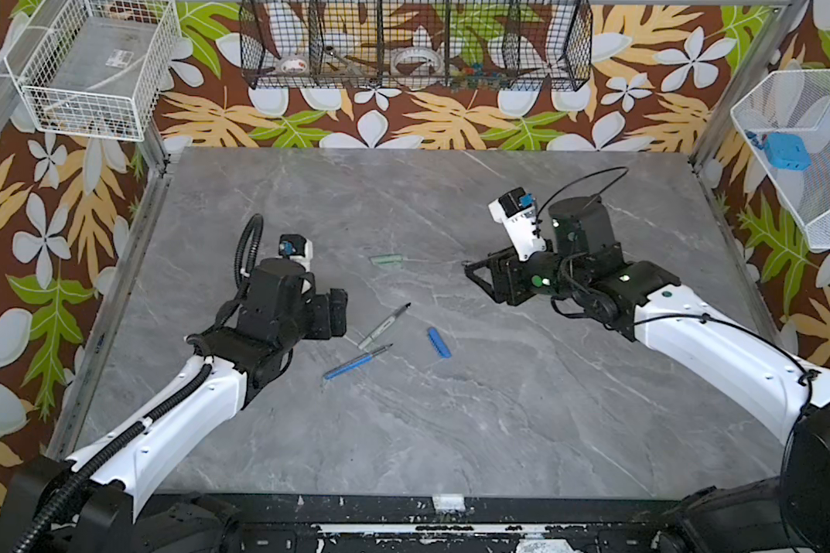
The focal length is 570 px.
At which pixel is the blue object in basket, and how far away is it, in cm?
(783, 151), 87.0 cm
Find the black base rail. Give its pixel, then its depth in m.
(292, 543), 0.765 m
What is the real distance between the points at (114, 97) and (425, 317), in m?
0.593
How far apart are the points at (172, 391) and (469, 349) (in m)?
0.535
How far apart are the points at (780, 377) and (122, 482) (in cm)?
53.9
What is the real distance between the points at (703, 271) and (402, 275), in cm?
55.8
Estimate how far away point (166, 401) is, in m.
0.524
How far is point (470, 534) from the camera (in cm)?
78.2
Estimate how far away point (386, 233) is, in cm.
110.3
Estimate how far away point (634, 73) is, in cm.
110.5
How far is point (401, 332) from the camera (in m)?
0.973
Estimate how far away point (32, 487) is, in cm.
42.1
